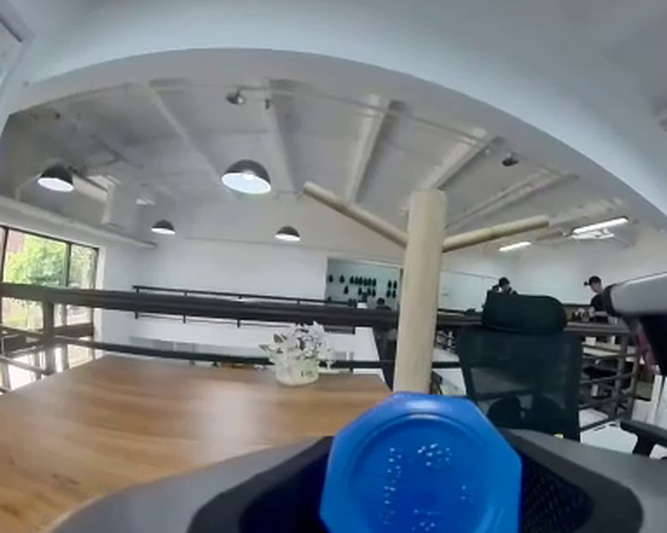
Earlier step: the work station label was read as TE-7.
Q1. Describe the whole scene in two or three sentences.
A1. A blue octagonal object sits at the bottom of the view, in front of a wooden post with two arms and a brown wooden table holding a pot of white flowers. A black mesh office chair stands to the right, near dark railings and a couple of people in the background. The room has a white ceiling with beams and hanging lamps, and a window on the left shows greenery outside.

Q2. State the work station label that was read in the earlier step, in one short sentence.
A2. The work station label was TE-7.

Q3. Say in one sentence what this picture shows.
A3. A wide-angle view over a wooden table with white flowers on it, a wooden post with two branching arms, and a blue octagonal object in the foreground, inside a large white room.

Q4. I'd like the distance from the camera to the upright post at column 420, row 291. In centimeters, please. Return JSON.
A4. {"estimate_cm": 13}

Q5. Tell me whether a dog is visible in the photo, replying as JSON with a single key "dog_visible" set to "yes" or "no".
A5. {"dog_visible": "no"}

